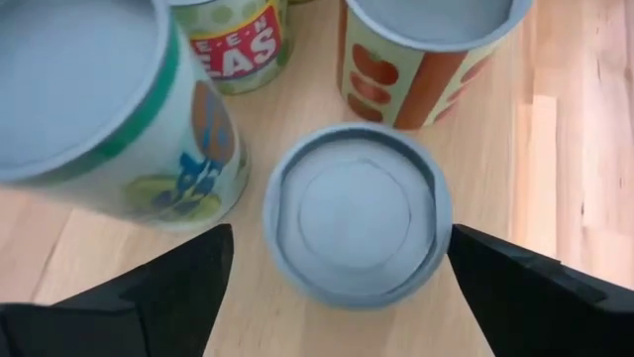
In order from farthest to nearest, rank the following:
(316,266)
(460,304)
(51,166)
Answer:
(460,304), (316,266), (51,166)

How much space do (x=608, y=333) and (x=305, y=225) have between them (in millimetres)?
76

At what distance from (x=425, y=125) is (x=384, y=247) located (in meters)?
0.073

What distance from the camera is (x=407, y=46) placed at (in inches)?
3.89

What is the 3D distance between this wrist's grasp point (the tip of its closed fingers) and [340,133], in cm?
3.5

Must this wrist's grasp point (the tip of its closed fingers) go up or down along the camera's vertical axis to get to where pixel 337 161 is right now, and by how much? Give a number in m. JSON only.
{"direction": "up", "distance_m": 0.026}

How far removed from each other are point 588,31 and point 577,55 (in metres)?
0.035

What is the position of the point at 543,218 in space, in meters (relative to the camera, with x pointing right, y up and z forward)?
(0.203, -0.033, 0.281)

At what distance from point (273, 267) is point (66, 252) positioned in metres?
0.089

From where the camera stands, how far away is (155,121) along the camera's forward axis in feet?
0.240

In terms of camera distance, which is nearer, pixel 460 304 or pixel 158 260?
pixel 158 260

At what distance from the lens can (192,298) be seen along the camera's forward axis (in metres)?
0.077

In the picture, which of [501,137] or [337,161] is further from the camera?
[501,137]

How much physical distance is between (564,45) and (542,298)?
0.379 m

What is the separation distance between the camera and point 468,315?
128mm

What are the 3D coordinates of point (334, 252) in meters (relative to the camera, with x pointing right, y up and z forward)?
(0.007, -0.023, 0.105)

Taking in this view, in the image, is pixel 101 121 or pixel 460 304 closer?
pixel 101 121

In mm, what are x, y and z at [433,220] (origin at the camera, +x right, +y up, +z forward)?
(40, -13, 107)

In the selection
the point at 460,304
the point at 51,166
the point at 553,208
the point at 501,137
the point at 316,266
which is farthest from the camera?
the point at 553,208

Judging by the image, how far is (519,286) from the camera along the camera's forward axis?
7.4 cm

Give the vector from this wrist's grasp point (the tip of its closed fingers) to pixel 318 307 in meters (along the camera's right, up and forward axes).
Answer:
(-0.009, -0.033, 0.021)

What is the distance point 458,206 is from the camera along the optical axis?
0.142 metres

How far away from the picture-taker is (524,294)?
73 mm

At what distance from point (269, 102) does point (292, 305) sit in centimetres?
9.6

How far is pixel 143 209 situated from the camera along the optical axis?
0.096 meters

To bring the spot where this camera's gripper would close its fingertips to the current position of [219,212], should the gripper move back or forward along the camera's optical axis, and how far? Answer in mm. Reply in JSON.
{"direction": "forward", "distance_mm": 28}

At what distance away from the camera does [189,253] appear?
0.081 m
